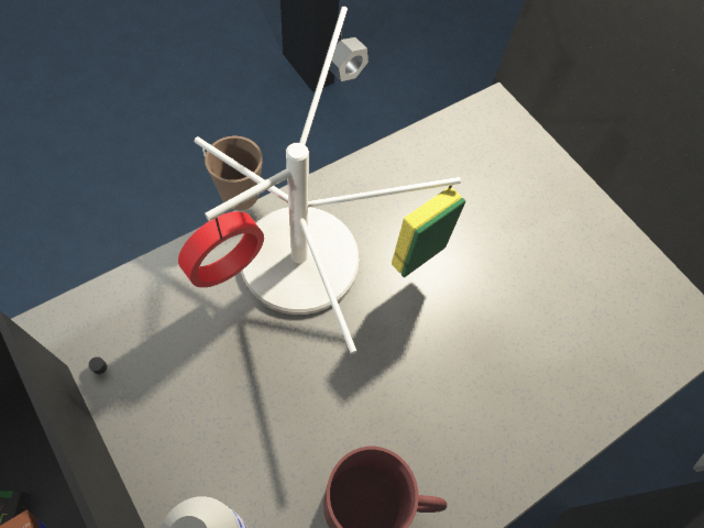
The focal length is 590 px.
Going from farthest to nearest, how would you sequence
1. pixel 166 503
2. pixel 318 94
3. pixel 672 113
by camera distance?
1. pixel 672 113
2. pixel 166 503
3. pixel 318 94

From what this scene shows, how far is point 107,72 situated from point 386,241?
5.562 feet

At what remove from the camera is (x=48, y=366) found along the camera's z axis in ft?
1.962

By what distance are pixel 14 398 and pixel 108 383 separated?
0.328ft

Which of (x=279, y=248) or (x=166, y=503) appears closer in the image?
(x=166, y=503)

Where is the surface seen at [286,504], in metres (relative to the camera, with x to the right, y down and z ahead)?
(-0.071, 0.261, 0.638)

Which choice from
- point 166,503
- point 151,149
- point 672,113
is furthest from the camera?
point 151,149

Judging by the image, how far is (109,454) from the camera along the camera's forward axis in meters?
0.644

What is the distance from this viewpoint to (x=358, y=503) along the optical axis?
640 mm

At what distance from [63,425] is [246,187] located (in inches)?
12.78

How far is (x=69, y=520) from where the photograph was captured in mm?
614

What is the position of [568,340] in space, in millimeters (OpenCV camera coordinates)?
(275, 97, 748)

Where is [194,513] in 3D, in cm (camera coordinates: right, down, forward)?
(-13.3, 21.0, 49.5)

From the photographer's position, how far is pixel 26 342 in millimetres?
566

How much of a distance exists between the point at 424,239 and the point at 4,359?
1.457 feet

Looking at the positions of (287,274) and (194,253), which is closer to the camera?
(194,253)

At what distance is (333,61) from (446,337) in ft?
1.167

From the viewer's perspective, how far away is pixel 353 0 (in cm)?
232.5

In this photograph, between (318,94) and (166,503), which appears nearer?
(318,94)

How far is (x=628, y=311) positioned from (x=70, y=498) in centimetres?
70.3

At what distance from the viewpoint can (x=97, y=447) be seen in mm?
610

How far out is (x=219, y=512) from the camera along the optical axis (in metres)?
0.510

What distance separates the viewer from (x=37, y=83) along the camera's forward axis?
2028 millimetres
